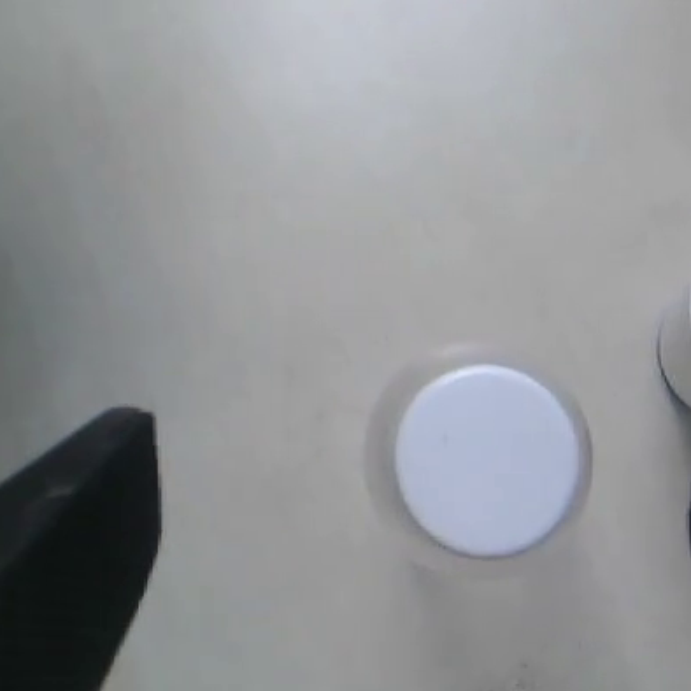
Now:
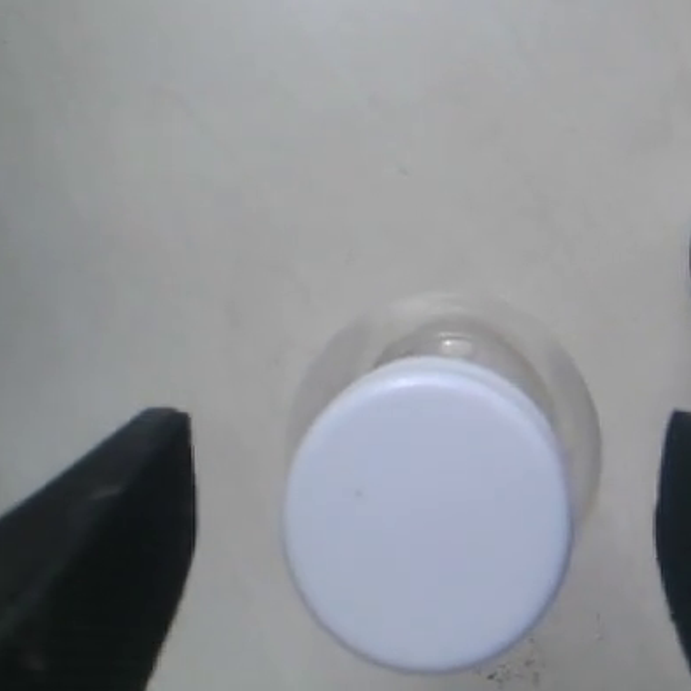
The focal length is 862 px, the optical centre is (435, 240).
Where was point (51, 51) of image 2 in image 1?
[159, 163]
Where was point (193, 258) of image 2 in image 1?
[260, 331]
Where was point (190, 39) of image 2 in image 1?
[270, 159]
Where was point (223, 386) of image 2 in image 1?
[277, 437]
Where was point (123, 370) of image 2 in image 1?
[195, 420]
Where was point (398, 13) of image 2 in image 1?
[435, 148]
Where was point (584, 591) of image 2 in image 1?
[569, 623]
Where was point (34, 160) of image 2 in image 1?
[137, 247]
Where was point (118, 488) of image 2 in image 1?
on the gripper
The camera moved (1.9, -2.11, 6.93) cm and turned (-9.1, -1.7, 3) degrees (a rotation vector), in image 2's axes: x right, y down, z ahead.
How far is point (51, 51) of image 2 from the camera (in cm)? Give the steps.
Same point in image 1: (159, 163)
Lens distortion: small
With the camera's turn undone = (159, 163) rotated by (9.1, 1.7, -3) degrees = (173, 38)
Shift in x = 173 - 51 = 122 px
Pixels from centre = 173 - 435 = -262 px
Depth = (focal length * move right - pixels from centre * move ahead) / shift = (862 * 1.9 - (-262) * 6.93) / 122 = (1637.8 - (-1815.66)) / 122 = 3453.46 / 122 = 28.3 cm
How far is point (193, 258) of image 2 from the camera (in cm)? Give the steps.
Same point in image 1: (260, 331)
Lens distortion: small
With the camera's turn undone = (260, 331) rotated by (9.1, 1.7, -3) degrees = (289, 202)
Shift in x = 289 - 193 = 96 px
Pixels from centre = 289 - 435 = -146 px
Depth = (focal length * move right - pixels from centre * move ahead) / shift = (862 * 1.9 - (-146) * 6.93) / 96 = (1637.8 - (-1011.78)) / 96 = 2649.58 / 96 = 27.6 cm
